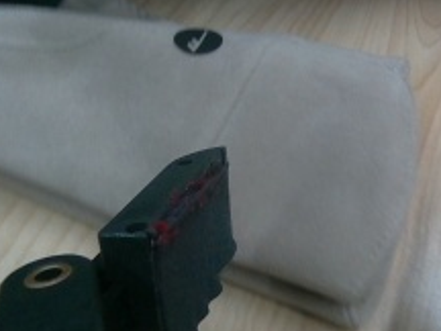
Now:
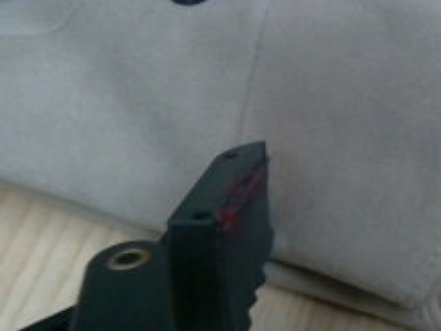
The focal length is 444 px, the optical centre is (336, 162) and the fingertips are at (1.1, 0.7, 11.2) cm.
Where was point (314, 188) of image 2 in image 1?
[268, 203]
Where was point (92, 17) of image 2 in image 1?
[104, 46]
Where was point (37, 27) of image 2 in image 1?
[49, 44]
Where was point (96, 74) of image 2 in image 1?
[97, 91]
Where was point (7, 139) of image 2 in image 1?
[7, 134]
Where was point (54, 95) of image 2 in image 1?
[55, 102]
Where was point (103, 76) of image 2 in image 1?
[103, 94]
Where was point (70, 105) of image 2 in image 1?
[68, 112]
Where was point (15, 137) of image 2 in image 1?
[15, 133]
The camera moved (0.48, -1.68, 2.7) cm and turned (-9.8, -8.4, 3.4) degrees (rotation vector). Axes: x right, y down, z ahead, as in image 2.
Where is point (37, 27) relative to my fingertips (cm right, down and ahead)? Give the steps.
Match in image 1: (49, 44)
Lens distortion: small
Without the rotation = (49, 44) rotated by (9.8, 8.4, -3.4) degrees = (113, -13)
Parallax in x = 113 - 37 = 76 px
Pixels from centre = 113 - 336 = -223 px
Depth = (focal length * move right - pixels from centre * move ahead) / parallax = (444 * 0.48 - (-223) * 2.7) / 76 = (213.12 - (-602.1)) / 76 = 815.22 / 76 = 10.7 cm
Right of the camera = (x - centre x) * depth / focal length = (37 - 336) * 10.7 / 444 = -7.2 cm
Down from the camera = (y - centre y) * depth / focal length = (27 - 162) * 10.7 / 444 = -3.3 cm
From the fingertips = (right, down, depth) - fingertips = (-7.2, -3.3, 10.7) - (1.1, 0.7, 11.2) = (-8.3, -4.0, -0.5) cm
Is that point where the fingertips would close? no
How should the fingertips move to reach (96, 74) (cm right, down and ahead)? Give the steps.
Match in image 1: (97, 91)
Lens distortion: small
Without the rotation = (97, 91) rotated by (9.8, 8.4, -3.4) degrees = (162, 30)
Parallax in x = 162 - 96 = 66 px
Pixels from centre = 162 - 336 = -174 px
Depth = (focal length * move right - pixels from centre * move ahead) / parallax = (444 * 0.48 - (-174) * 2.7) / 66 = (213.12 - (-469.8)) / 66 = 682.92 / 66 = 10.3 cm
Right of the camera = (x - centre x) * depth / focal length = (96 - 336) * 10.3 / 444 = -5.6 cm
Down from the camera = (y - centre y) * depth / focal length = (74 - 162) * 10.3 / 444 = -2.0 cm
From the fingertips = (right, down, depth) - fingertips = (-5.6, -2.0, 10.3) - (1.1, 0.7, 11.2) = (-6.7, -2.7, -0.9) cm
Is that point where the fingertips would close? no
